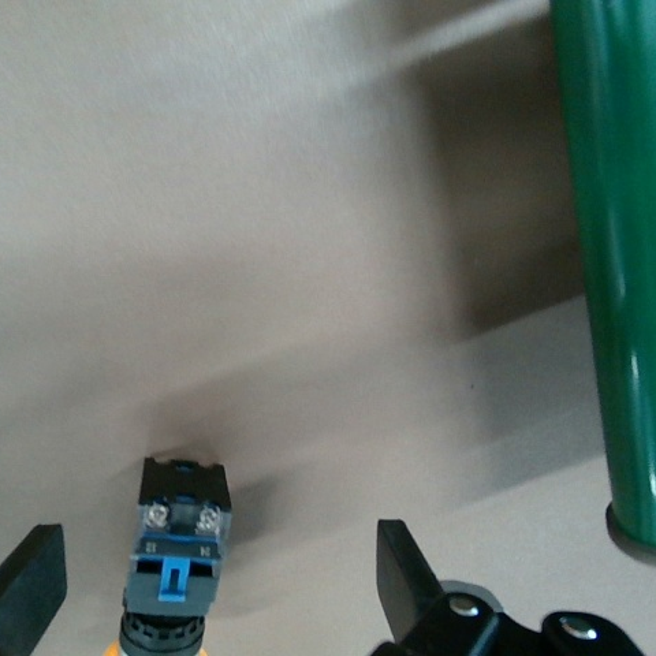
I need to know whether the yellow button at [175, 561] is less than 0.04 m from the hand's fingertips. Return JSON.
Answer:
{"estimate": true}
